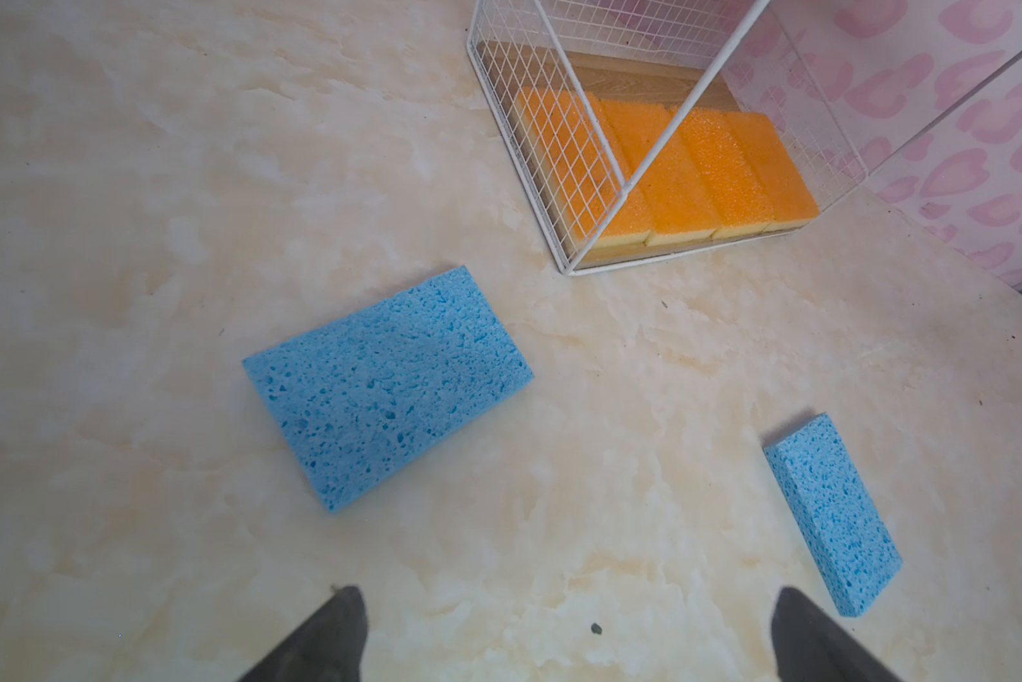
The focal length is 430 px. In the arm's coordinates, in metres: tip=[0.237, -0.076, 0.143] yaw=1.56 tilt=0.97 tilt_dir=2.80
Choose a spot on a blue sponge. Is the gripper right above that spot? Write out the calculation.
Blue sponge: at (382, 380)
Where the gripper would land: (439, 595)
Error right in the picture ≈ -0.041 m
Error up in the picture ≈ 0.092 m
Picture right, in the arm's axes = (cos(yaw), sin(yaw)) = (cos(1.56), sin(1.56)) = (0.011, 1.000)
Picture up, in the arm's axes = (-sin(yaw), cos(yaw)) = (-1.000, 0.011)
Move = error right × picture right + error up × picture up = -0.041 × (0.011, 1.000) + 0.092 × (-1.000, 0.011) = (-0.092, -0.040) m
Goal = tip + move = (0.237, -0.076) + (-0.092, -0.040) = (0.145, -0.116) m
Length of the move = √((-0.092)² + (-0.040)²) = 0.100 m
Lined up (within 0.02 m)? 0.100 ≥ 0.02, so no
